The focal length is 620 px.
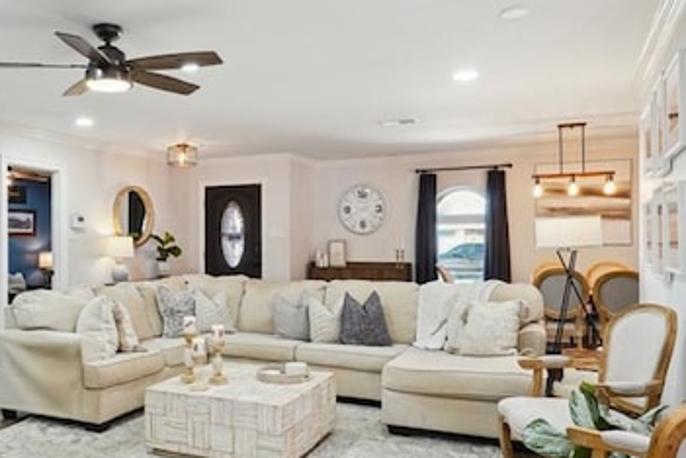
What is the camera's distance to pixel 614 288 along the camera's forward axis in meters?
6.04

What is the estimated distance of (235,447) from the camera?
11.1 ft

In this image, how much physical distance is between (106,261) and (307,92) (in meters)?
3.57

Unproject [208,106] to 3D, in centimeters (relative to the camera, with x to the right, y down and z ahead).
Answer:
(-118, -105, 527)

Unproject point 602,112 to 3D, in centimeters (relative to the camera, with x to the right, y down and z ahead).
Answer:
(234, -107, 626)

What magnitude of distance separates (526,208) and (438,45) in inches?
184

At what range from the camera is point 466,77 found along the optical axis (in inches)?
184

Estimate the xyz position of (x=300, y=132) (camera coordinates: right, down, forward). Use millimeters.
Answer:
(-485, -1026, 6654)

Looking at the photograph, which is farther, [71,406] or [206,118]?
[206,118]

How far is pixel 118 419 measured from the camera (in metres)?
4.20

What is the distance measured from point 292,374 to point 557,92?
317 centimetres

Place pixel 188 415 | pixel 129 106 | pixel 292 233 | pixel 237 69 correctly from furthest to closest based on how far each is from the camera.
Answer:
1. pixel 292 233
2. pixel 129 106
3. pixel 237 69
4. pixel 188 415

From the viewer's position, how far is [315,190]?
9.05 m

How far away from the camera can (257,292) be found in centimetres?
591

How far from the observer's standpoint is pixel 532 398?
11.4 ft

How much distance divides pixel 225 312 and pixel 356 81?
2.44 metres

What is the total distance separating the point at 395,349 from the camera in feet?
16.4

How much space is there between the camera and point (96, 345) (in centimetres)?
406

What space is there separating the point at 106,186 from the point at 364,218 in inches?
140

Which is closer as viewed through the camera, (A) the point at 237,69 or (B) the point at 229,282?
(A) the point at 237,69

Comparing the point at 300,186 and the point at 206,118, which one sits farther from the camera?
the point at 300,186

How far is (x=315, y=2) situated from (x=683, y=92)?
1.69 meters

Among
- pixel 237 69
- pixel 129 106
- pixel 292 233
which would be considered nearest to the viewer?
pixel 237 69
